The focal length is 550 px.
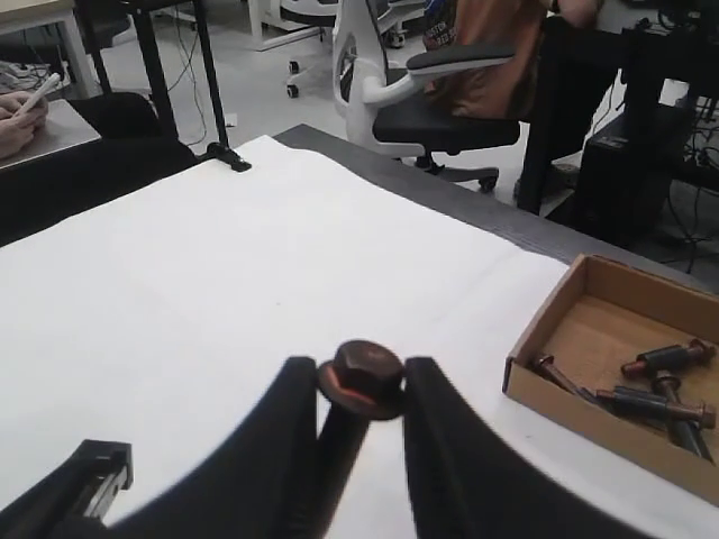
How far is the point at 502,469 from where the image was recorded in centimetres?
7.5

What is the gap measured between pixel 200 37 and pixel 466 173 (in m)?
1.116

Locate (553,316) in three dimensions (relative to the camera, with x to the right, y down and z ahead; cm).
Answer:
(15.9, 5.8, 45.4)

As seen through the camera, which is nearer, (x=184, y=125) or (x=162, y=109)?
(x=162, y=109)

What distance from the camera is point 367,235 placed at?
0.593 metres

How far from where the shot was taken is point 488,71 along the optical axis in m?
1.480

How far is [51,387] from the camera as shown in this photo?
43.6 centimetres

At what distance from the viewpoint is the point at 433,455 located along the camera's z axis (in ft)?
0.283

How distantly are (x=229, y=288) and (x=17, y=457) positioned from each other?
21.1cm

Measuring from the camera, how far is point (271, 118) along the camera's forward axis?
8.839 feet

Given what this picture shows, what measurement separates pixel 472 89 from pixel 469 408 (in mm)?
1538

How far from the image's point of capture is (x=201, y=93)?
2.784 m

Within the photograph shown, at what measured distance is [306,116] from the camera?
8.882 feet

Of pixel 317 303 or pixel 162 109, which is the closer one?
pixel 317 303

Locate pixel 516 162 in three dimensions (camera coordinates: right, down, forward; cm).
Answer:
(63.7, -33.7, 224.8)

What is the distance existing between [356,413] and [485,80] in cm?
150.2

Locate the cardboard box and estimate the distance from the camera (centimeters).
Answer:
[563, 404], 38.4 centimeters

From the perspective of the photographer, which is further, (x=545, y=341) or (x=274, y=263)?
(x=274, y=263)
